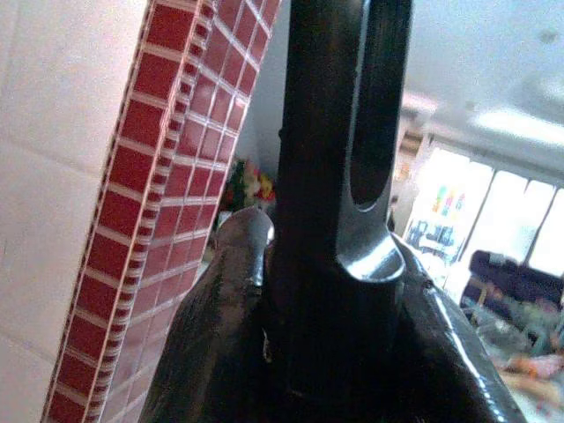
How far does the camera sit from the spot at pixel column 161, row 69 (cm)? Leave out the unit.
37.4
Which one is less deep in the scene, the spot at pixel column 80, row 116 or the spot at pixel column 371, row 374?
spot at pixel column 371, row 374
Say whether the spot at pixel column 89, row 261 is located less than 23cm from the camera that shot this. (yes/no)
no
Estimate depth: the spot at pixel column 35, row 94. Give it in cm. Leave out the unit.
46.7
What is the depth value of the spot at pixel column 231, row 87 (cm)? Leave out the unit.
44.6
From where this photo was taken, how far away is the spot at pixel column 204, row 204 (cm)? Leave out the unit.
48.2
